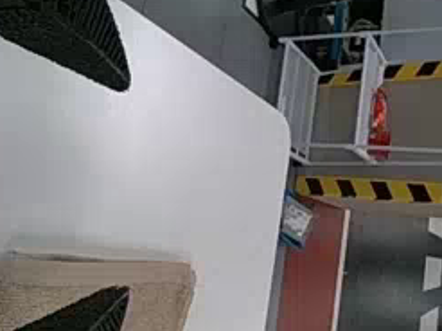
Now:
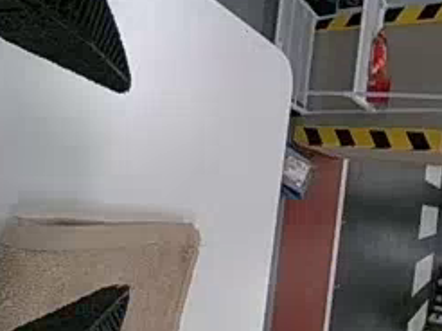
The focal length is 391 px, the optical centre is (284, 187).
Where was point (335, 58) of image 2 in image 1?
[336, 111]
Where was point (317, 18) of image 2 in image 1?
[319, 74]
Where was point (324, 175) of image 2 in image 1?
[325, 225]
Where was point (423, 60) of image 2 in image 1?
[422, 114]
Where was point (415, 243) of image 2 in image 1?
[420, 296]
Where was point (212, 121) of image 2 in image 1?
[208, 179]
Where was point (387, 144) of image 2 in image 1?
[388, 196]
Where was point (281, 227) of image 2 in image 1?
[281, 278]
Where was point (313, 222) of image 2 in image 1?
[314, 272]
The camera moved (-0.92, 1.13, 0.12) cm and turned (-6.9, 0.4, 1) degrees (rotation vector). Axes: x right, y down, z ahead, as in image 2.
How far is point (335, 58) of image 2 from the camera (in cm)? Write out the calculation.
Match in image 1: (336, 111)
Lens distortion: small
Without the rotation = (336, 111) rotated by (6.9, -0.4, -1) degrees = (333, 60)
Parallax in x = 333 - 335 = -2 px, too small to triangulate
Depth ≈ 207.3 cm
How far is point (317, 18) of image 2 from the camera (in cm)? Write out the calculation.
Match in image 1: (319, 74)
Lens distortion: small
Without the rotation = (319, 74) rotated by (6.9, -0.4, -1) degrees = (315, 20)
Parallax in x = 315 - 317 = -2 px, too small to triangulate
Depth ≈ 211.9 cm
